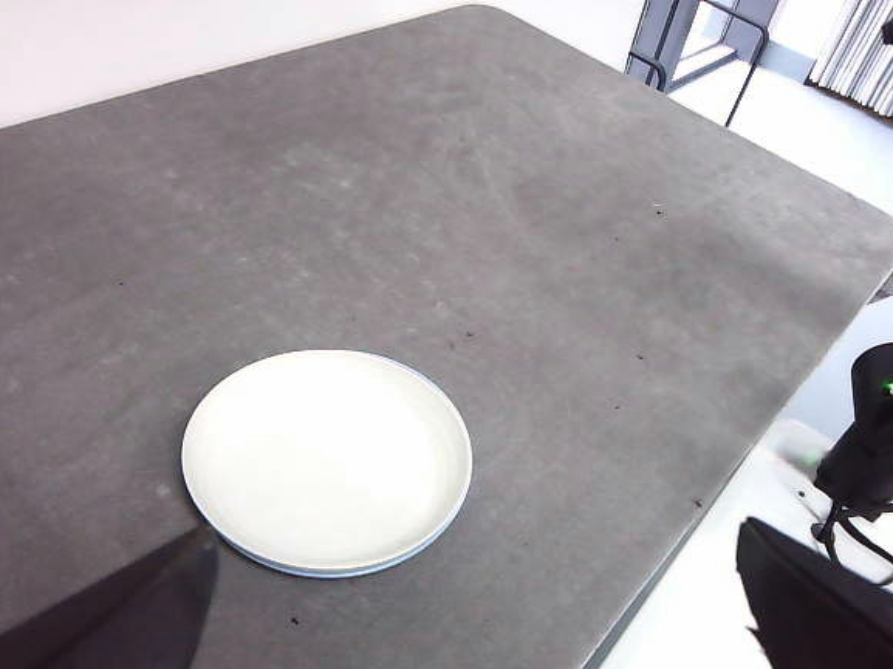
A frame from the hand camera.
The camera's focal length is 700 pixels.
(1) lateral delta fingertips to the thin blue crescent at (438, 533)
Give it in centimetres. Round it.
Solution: 3cm left
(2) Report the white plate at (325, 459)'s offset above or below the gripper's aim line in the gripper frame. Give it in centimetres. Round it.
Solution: 18cm down
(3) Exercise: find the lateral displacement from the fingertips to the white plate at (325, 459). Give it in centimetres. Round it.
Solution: 12cm left
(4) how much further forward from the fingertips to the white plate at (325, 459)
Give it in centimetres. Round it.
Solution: Approx. 37cm
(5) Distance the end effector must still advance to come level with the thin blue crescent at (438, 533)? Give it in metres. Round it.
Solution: Approx. 0.33m
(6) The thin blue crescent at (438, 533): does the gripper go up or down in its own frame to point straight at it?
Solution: Down
